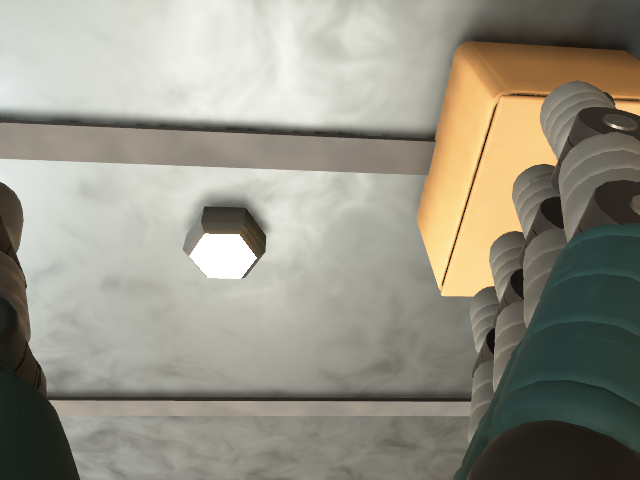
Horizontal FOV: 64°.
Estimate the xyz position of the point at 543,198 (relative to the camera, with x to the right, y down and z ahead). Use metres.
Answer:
(0.055, -0.010, 0.127)

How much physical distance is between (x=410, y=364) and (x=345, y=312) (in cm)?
11.7

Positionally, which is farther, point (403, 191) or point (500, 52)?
point (403, 191)

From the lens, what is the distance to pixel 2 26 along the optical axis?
34.1 centimetres

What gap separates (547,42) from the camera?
0.36 m

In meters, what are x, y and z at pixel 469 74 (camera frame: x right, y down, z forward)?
(0.096, -0.106, 0.331)

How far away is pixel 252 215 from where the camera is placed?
0.45 metres

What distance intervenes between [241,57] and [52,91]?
5.47 inches

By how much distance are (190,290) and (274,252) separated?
94 mm

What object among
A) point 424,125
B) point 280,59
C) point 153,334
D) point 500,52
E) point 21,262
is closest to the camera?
point 500,52

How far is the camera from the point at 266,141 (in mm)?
391

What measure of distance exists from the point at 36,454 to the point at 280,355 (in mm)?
496

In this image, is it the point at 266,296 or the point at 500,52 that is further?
the point at 266,296

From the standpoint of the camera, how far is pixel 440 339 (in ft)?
1.83

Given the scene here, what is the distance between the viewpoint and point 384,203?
0.44 m

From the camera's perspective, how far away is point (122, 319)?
1.698ft

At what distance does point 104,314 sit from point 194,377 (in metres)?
0.13

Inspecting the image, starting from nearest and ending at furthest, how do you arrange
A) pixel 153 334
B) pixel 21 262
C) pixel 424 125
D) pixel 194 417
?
pixel 424 125, pixel 21 262, pixel 153 334, pixel 194 417

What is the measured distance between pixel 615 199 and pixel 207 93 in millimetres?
338

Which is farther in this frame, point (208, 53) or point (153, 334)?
point (153, 334)

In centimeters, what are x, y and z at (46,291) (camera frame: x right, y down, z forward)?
(-26.0, 4.9, 48.9)

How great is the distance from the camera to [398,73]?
1.223 feet

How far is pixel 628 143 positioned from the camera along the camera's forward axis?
9.6 centimetres
